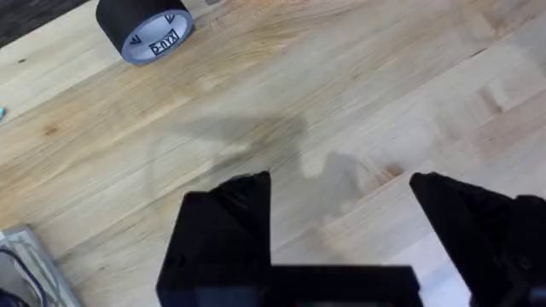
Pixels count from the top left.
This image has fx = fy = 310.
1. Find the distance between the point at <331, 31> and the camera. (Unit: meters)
0.421 meters
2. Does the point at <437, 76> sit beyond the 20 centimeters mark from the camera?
yes
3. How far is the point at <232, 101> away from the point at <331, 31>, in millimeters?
164 millimeters
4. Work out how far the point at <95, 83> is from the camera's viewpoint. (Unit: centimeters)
40.5 centimeters
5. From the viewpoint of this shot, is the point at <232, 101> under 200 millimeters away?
no
